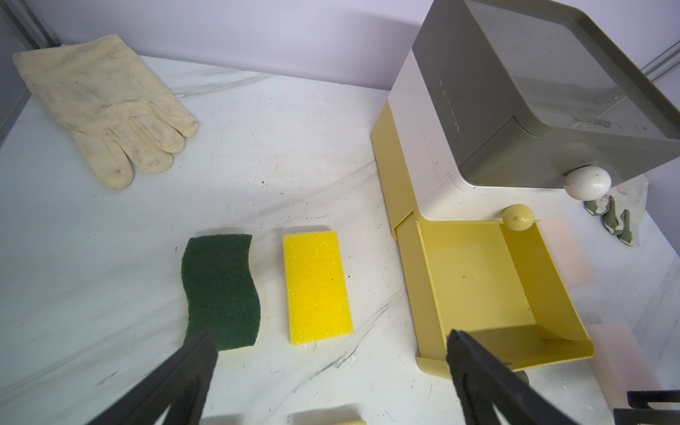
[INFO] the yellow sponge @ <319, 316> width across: 2.6in
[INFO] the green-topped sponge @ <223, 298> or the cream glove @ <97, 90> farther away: The cream glove
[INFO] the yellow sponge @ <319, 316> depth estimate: 10.3in
